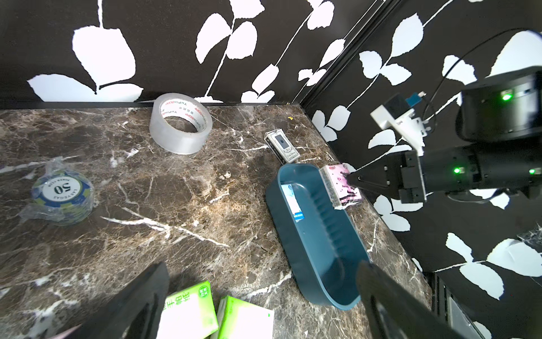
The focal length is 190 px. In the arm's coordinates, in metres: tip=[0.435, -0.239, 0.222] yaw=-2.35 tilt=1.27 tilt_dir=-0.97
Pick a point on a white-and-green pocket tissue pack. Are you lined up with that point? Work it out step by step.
White-and-green pocket tissue pack: at (245, 320)
Spot straight below the gripper: (180, 314)
Offset right in the image ≈ 0.081 m
Offset up in the image ≈ -0.001 m
Image right, in the arm's axes = (cos(yaw), sin(yaw)) = (cos(-2.35), sin(-2.35)) = (-0.703, -0.711)
Image up, in the arm's axes = (-sin(yaw), cos(yaw)) = (0.711, -0.703)
Move = offset right × image right + offset up × image up = 0.081 × (-0.703, -0.711) + (-0.001) × (0.711, -0.703) = (-0.058, -0.057) m
New position = tip + move = (0.435, -0.239) + (-0.058, -0.057) = (0.377, -0.296) m
Distance to move = √((-0.058)² + (-0.057)²) = 0.081 m
Lined up (within 0.02 m)? 0.081 ≥ 0.02, so no
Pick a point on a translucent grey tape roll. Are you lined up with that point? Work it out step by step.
Translucent grey tape roll: at (177, 141)
Spot straight below the gripper: (180, 314)
Offset right in the image ≈ -0.071 m
Offset up in the image ≈ 0.215 m
Image right, in the arm's axes = (cos(yaw), sin(yaw)) = (cos(-2.35), sin(-2.35)) = (-0.703, -0.711)
Image up, in the arm's axes = (-sin(yaw), cos(yaw)) = (0.711, -0.703)
Move = offset right × image right + offset up × image up = -0.071 × (-0.703, -0.711) + 0.215 × (0.711, -0.703) = (0.203, -0.101) m
New position = tip + move = (0.435, -0.239) + (0.203, -0.101) = (0.638, -0.340) m
Distance to move = √(0.203² + (-0.101)²) = 0.227 m
Lined up (within 0.02 m)? 0.227 ≥ 0.02, so no
